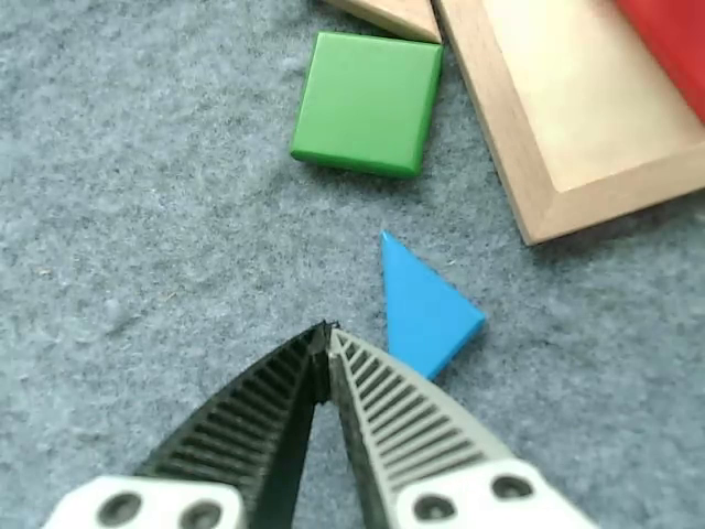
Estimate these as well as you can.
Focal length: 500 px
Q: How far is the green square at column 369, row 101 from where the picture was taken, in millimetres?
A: Roughly 132 millimetres.
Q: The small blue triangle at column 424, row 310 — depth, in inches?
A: Roughly 5.0 inches from the viewpoint.
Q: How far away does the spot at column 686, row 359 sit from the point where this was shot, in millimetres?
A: The depth is 124 millimetres.
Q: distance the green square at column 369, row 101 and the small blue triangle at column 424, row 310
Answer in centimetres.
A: I get 5.7 centimetres.
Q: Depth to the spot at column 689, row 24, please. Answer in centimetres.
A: The camera is 12.1 centimetres from the spot at column 689, row 24.
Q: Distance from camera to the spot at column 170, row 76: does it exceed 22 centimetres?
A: No.
